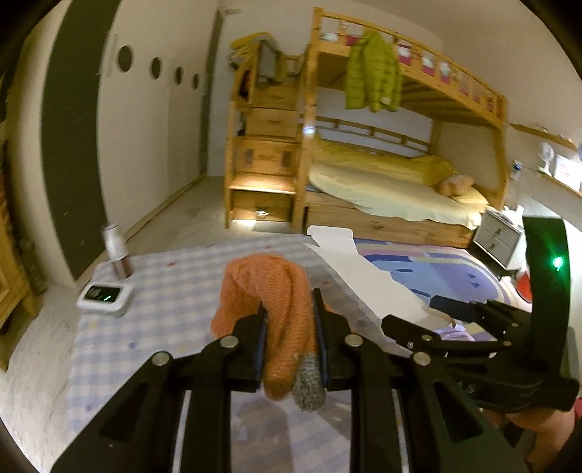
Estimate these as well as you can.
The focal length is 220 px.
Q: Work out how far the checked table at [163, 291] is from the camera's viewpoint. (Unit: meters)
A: 0.293 metres
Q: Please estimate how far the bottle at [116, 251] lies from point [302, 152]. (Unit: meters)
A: 1.112 metres
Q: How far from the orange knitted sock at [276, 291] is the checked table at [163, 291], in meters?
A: 0.261 metres
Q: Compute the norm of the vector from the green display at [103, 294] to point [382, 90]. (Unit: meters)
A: 1.543 metres
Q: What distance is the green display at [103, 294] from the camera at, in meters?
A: 0.237 metres
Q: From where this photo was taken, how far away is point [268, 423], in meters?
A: 0.159 metres
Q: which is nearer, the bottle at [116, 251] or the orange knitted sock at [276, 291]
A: the orange knitted sock
